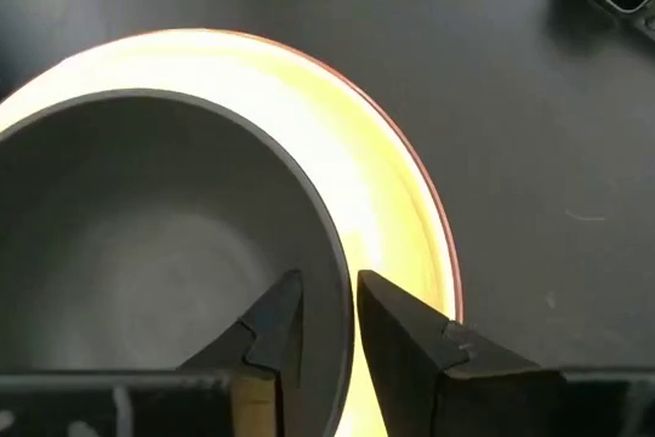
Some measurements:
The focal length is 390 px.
Q: If you want to line up with the black bowl at (124,255), is it a left or a right move?
A: left
Q: Is the black bowl at (124,255) still farther away than 9.9 centimetres along the line the tool tip is pointing? Yes or no?
A: no
